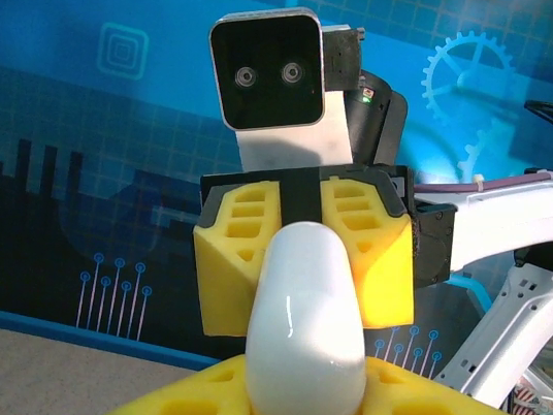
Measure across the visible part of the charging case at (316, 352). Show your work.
True span ≈ 2.1 cm
Edges: (246, 352), (364, 352)
Span in pixels = 364 - 246 = 118 px
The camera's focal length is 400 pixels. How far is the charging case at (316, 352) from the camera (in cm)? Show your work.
Depth = focal length × true span / span in pixels = 400 × 2.1 / 118 = 7.1 cm
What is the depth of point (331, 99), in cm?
17.3
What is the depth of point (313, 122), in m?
0.17
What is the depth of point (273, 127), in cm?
16.6
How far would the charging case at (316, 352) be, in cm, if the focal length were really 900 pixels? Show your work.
Depth = focal length × true span / span in pixels = 900 × 2.1 / 118 = 16.0 cm
